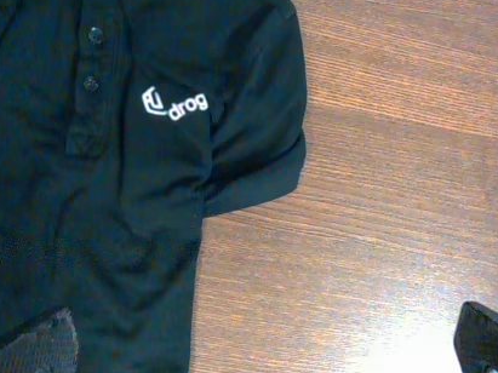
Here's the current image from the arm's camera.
Operator: For a student exercise: find the displacement, in the gripper frame, from the fingertips to the black polo at (93,87). In centimetres, please.
Robot: left by 12.8 cm, then up by 1.0 cm, then forward by 21.8 cm
Operator: Suppose you drive the end effector forward by 9 cm. Would you still come up short of the white logo at (196,104)? Return a boolean.
Robot: true
Operator: Q: lateral offset of the sleeve at (258,141) from the end effector's fingertips. In centimetres, please.
Robot: left by 0.7 cm
Operator: Is the white logo at (196,104) located at the right of the gripper, in this picture? Return a boolean.
Robot: false
Operator: gripper pushed 50 cm where it points... still short of the sleeve at (258,141)? Return a boolean.
Robot: false
